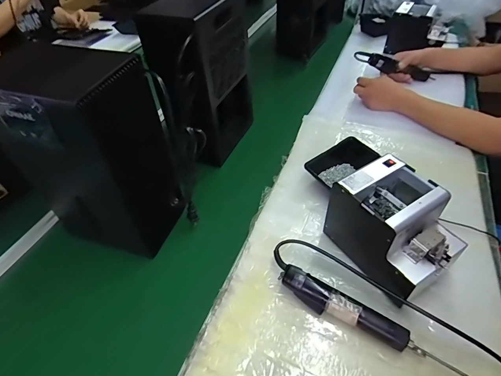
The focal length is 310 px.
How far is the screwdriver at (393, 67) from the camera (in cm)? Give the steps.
Edges: (354, 53), (427, 80)
Real span across the view ≈ 23.9 cm
Span in the image = √((427 - 354)² + (80 - 53)²) = 78 px
Depth = focal length · real span / span in the image = 310 · 23.9 / 78 = 95.0 cm
